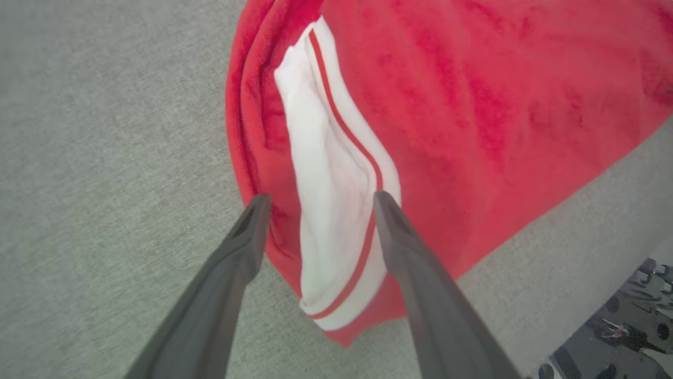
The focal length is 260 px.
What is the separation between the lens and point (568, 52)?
161 mm

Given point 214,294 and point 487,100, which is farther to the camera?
point 487,100

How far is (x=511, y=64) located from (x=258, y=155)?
15.8 cm

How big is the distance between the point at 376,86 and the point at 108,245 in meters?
0.158

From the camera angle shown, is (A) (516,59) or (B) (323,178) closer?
(B) (323,178)

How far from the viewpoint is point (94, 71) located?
5.43 inches

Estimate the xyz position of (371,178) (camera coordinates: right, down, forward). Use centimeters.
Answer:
(1.9, -0.2, 12.7)

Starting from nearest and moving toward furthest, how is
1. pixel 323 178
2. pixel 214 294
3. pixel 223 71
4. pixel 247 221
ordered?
pixel 214 294 → pixel 247 221 → pixel 323 178 → pixel 223 71

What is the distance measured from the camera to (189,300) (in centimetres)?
6.2

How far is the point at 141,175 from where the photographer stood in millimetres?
129

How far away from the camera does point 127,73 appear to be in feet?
0.454

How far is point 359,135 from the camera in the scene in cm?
13.1

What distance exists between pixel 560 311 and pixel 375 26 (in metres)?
0.203

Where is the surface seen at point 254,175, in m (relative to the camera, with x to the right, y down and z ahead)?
(-0.041, -0.003, 0.132)

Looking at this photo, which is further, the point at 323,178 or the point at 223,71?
the point at 223,71

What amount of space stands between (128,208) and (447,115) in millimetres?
173

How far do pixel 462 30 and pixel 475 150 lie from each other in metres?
0.075

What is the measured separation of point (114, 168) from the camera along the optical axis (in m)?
0.129

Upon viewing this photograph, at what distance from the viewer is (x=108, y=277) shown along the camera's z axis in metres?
0.121

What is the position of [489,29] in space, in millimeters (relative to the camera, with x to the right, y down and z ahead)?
(97, -95, 155)

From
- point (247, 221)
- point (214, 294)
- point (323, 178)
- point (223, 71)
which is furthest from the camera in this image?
point (223, 71)

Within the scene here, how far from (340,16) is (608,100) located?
178mm

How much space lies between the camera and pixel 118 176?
0.128m
